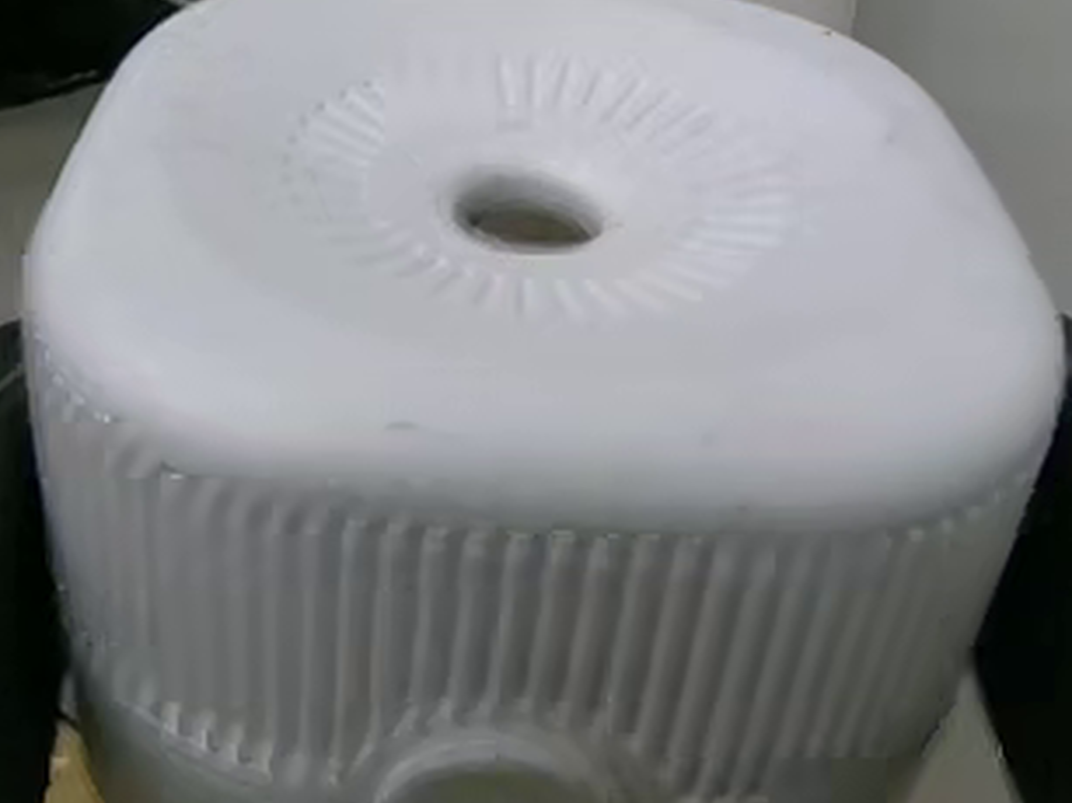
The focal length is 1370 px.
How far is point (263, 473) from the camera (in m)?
0.063
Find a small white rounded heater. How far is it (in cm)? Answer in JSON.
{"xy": [549, 364], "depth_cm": 6.6}
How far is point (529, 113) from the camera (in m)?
0.091
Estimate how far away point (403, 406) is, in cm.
6.3
